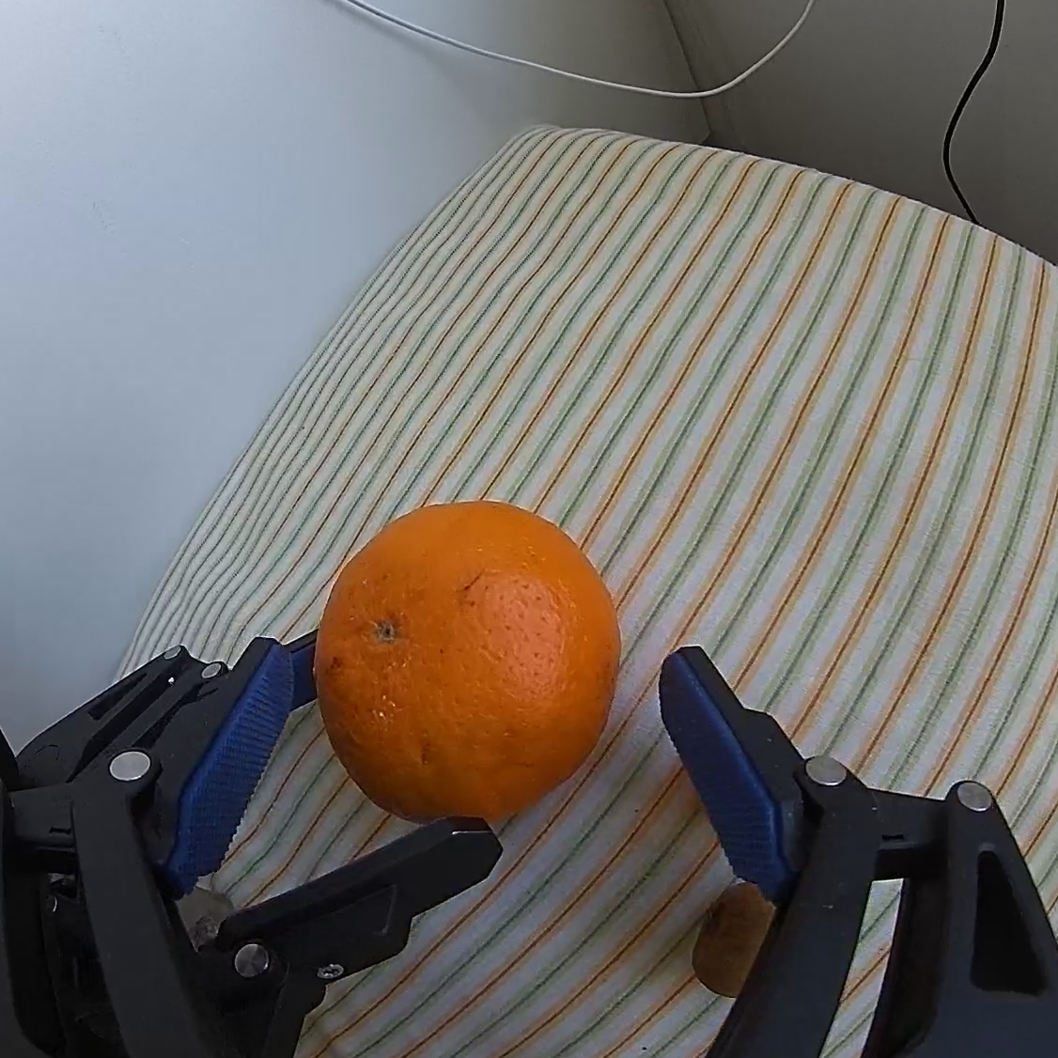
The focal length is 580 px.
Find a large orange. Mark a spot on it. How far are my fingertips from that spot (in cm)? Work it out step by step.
Where the fingertips would meet: pixel (473, 659), depth ≈ 12.9 cm
Large orange: pixel (466, 657), depth ≈ 9.5 cm
Forward = object depth - fingertip depth = 9.5 - 12.9 = -3.4 cm
Right of the fingertips ≈ -0.1 cm
Down from the fingertips ≈ -1.0 cm
Distance = √(forward² + right² + down²) = √((-3.4)² + (-0.1)² + (-1.0)²) = 3.5 cm
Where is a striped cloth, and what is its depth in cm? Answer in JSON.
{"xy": [794, 356], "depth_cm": 13.2}
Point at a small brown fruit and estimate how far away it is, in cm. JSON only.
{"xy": [727, 944], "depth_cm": 8.3}
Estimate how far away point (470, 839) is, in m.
0.083
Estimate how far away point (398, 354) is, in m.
0.207
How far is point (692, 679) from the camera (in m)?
0.095
